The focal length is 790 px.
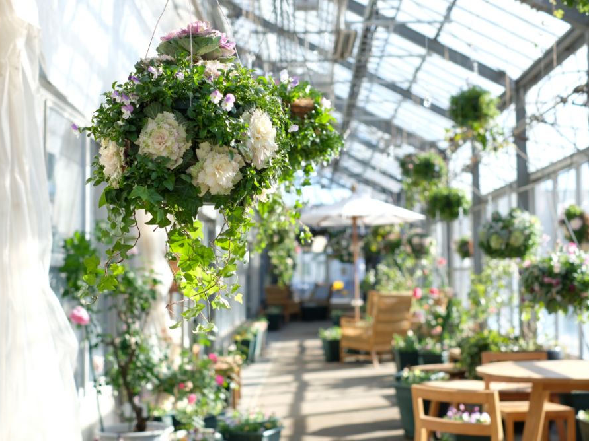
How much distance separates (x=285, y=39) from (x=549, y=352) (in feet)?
16.0

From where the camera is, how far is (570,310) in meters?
7.11

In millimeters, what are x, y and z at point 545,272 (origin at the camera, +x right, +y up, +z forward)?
(1737, -359, 5415)

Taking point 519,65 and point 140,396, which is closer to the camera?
point 140,396

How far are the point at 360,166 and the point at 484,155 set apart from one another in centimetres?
988

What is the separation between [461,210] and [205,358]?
20.2ft

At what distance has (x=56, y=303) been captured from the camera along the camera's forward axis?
2.59 meters

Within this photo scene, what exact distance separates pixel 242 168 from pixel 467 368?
5112 mm

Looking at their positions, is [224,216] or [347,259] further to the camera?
[347,259]

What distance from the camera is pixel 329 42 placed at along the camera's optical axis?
30.2ft

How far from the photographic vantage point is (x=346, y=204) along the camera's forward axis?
1008cm

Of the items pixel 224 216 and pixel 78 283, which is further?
pixel 78 283

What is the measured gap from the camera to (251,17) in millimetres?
5379

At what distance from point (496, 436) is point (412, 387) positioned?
0.47m

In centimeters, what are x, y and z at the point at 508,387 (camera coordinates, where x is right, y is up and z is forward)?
(145, -113, 529)

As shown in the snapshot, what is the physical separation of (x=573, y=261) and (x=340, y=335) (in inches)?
260

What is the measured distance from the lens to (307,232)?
3.27 m

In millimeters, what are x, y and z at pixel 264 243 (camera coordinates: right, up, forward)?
(-157, -118, 4077)

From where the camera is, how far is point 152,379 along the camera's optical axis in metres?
4.50

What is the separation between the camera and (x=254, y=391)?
8.65 metres

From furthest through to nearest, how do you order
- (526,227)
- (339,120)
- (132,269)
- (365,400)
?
(339,120) > (365,400) > (526,227) > (132,269)

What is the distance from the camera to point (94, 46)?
124 inches

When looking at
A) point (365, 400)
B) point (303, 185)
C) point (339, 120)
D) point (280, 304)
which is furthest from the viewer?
point (280, 304)
